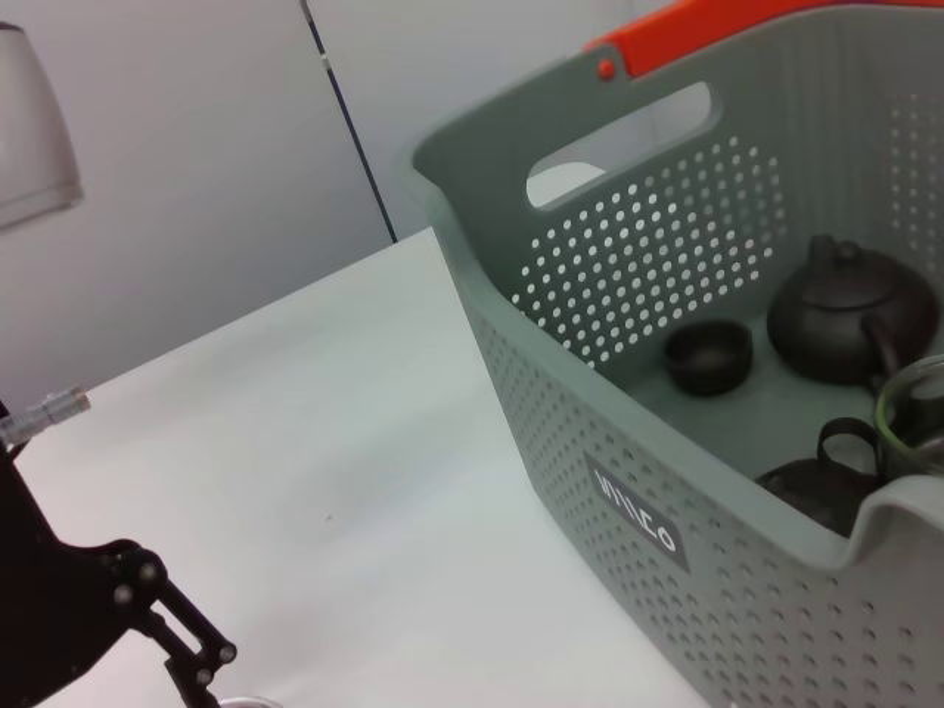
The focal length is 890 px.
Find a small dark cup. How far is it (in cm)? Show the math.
Pixel: (710, 354)
Edges: (664, 358), (751, 358)
Span in the image = 751 − 664 = 87 px
Actual span ≈ 4.5 cm
Distance = focal length × actual span ÷ span in the image = 890 × 4.5 ÷ 87 = 46.0 cm
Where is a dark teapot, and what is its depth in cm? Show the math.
Pixel: (853, 316)
Edges: (823, 379), (884, 256)
Span in the image = √((884 − 823)² + (379 − 256)²) = 137 px
Actual span ≈ 7.0 cm
Distance = focal length × actual span ÷ span in the image = 890 × 7.0 ÷ 137 = 45.5 cm
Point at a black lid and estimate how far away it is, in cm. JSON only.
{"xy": [850, 276], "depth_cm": 45.4}
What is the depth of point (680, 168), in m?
0.459
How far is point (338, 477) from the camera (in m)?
0.529
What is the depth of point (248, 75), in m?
0.748
